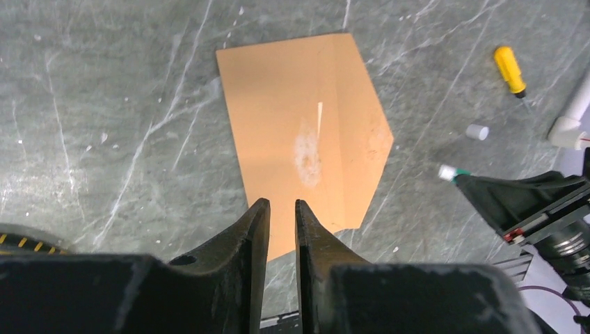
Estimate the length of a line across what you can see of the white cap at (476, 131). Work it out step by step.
Actual size ≈ 2.8 cm
Endpoints: (466, 129), (487, 134)
Size in the image = √((487 - 466)² + (134 - 129)²) = 22 px
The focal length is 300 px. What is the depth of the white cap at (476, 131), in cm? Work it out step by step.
Distance from the camera = focal length · actual size / size in the image = 300 · 2.8 / 22 = 38.2 cm
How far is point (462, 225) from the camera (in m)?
0.508
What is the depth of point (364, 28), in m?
0.297
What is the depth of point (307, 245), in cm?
8.6
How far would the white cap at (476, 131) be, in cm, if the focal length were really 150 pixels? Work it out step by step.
Distance from the camera = focal length · actual size / size in the image = 150 · 2.8 / 22 = 19.1 cm
